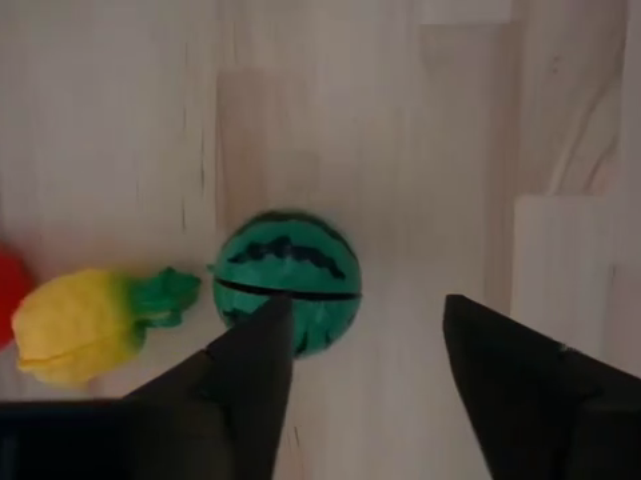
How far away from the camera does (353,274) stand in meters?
0.16

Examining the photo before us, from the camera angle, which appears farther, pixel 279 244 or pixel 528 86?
pixel 528 86

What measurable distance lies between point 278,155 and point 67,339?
0.373ft

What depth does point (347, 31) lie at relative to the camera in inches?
7.32

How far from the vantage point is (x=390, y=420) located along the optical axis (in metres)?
0.21

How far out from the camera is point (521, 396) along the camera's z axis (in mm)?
70

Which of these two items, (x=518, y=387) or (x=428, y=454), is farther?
(x=428, y=454)

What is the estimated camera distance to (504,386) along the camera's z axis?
0.08 m

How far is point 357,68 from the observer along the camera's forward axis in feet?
0.62

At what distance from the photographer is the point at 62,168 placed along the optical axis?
19.9cm

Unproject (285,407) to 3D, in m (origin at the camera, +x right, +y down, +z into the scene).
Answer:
(-0.008, 0.036, 0.093)

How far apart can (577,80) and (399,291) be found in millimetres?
122

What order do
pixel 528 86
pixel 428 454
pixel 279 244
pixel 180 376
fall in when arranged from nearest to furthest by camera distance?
1. pixel 180 376
2. pixel 279 244
3. pixel 528 86
4. pixel 428 454

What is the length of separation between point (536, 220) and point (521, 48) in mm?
76

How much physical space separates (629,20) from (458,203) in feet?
0.34

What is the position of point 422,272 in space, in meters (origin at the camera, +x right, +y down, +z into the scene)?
(0.048, 0.015, 0.202)

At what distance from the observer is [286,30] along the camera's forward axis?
18.7 centimetres
